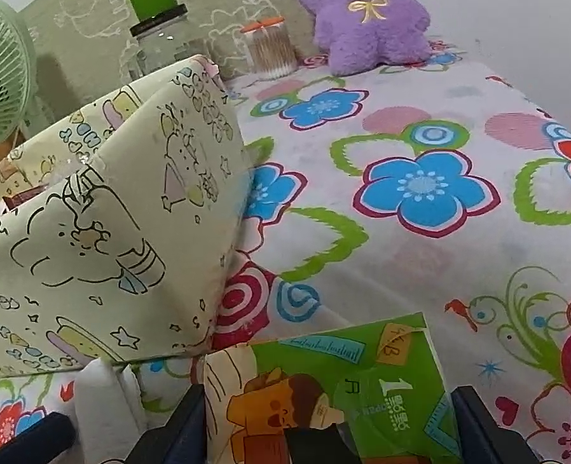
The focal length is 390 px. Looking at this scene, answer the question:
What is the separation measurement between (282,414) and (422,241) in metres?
0.11

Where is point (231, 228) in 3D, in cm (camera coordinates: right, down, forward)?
(-2.9, -0.2, 21.2)

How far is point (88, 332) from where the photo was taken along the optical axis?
158 mm

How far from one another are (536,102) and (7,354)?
0.76 m

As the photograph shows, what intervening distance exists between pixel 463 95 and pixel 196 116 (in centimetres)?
23.0

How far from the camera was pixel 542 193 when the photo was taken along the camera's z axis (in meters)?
0.18

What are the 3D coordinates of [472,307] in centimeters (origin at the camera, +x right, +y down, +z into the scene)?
(7.4, 2.9, 14.1)

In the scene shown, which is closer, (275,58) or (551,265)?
(551,265)

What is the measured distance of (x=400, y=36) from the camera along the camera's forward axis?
38.4cm

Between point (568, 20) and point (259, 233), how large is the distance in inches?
24.92

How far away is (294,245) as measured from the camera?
206 mm

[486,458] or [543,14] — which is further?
[543,14]

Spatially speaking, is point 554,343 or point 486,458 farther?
point 554,343

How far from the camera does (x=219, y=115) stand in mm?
227

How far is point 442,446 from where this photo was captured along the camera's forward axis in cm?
8.6

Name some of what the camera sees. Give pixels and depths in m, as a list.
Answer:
- green tissue pack [336, 414]: 0.096 m
- purple plush toy [366, 0]: 0.379 m
- swab jar [269, 46]: 0.461 m

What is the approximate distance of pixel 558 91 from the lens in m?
0.53

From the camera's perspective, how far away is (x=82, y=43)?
1.713 feet
